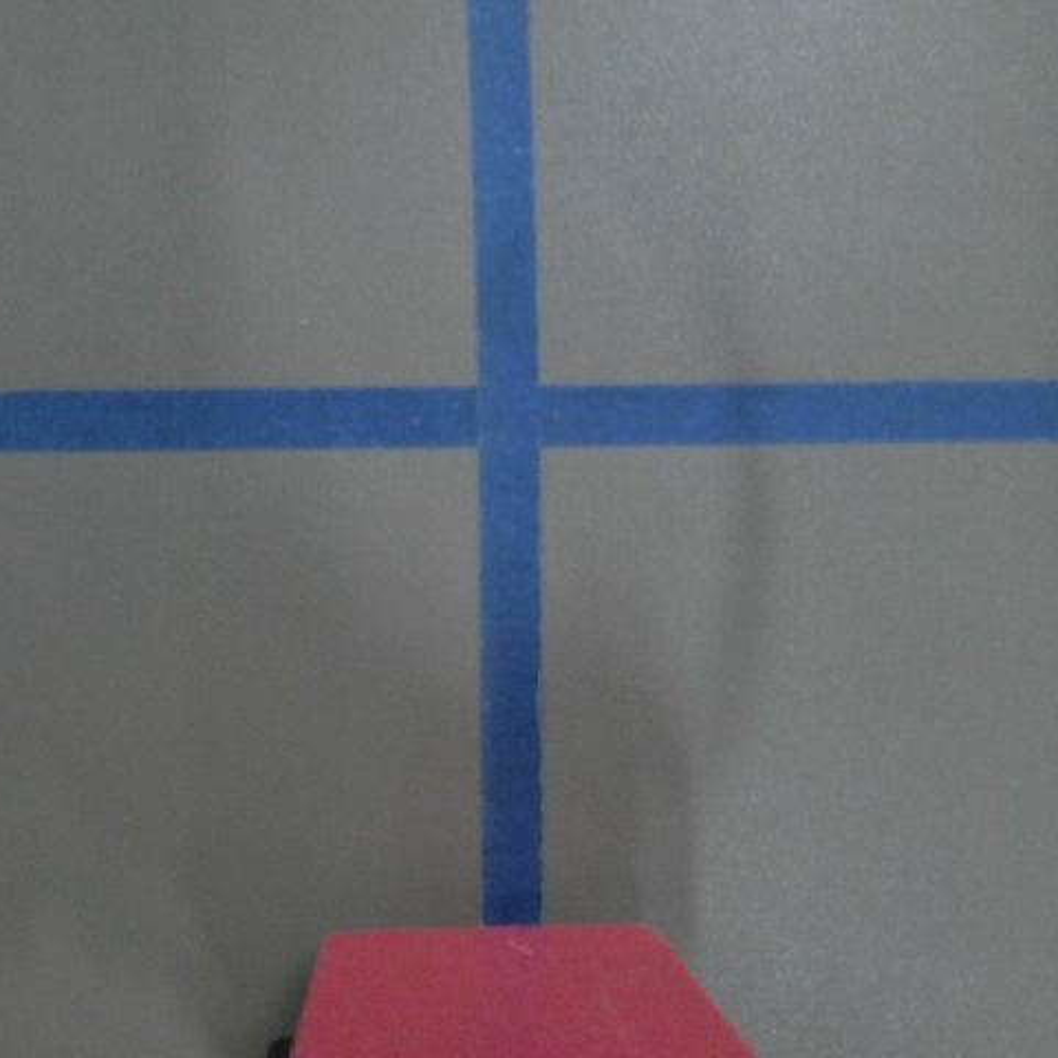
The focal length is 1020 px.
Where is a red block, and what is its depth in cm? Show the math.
Position in the image: (512, 999)
Edges: (307, 990), (704, 990)
Apparent size = 704 - 307 = 397 px
Physical size ≈ 5.2 cm
Distance from the camera = focal length × physical size / apparent size = 1020 × 5.2 / 397 = 13.4 cm
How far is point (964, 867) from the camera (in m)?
0.16
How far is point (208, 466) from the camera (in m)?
0.16
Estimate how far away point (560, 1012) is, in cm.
12.9
